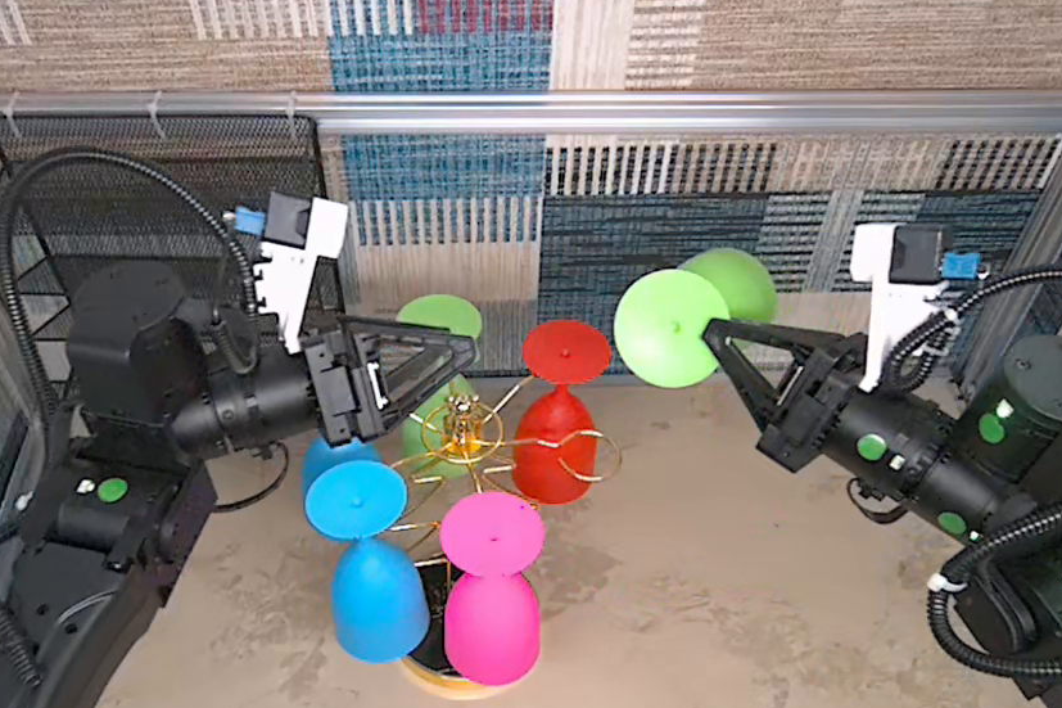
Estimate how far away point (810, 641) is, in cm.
99.5
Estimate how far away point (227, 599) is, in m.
1.035
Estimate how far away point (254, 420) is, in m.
0.568
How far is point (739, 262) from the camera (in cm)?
72.2
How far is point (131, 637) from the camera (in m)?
0.513
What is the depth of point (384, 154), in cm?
102.6
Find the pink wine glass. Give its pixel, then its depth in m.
(491, 630), 0.773 m
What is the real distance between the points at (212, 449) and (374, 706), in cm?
45.9
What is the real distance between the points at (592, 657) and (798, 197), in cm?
55.3
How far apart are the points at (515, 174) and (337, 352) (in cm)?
54.1
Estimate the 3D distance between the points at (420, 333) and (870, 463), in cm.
26.8
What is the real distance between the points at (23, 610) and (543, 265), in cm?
79.8
